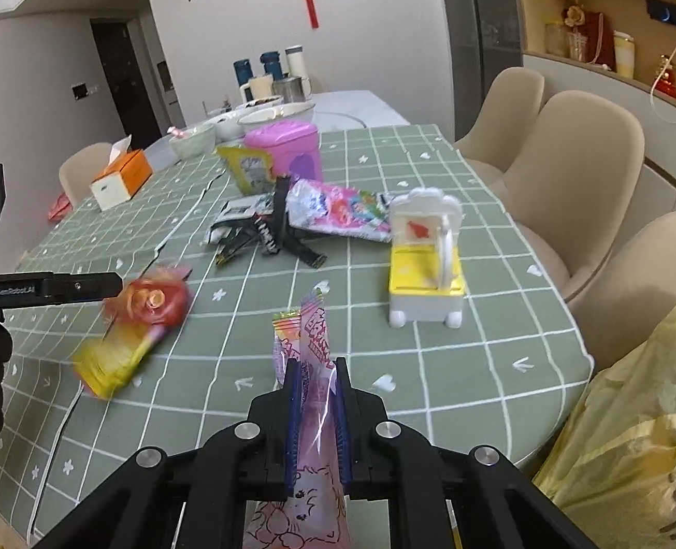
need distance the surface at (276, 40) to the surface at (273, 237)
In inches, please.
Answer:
74.4 inches.
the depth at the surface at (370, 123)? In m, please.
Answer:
0.671 meters.
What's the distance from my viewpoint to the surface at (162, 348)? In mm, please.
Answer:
243 millimeters.
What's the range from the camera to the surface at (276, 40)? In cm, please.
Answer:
155.1 centimeters.
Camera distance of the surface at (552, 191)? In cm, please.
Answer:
71.7 centimeters.
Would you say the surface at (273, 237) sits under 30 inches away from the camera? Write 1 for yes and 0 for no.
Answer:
1
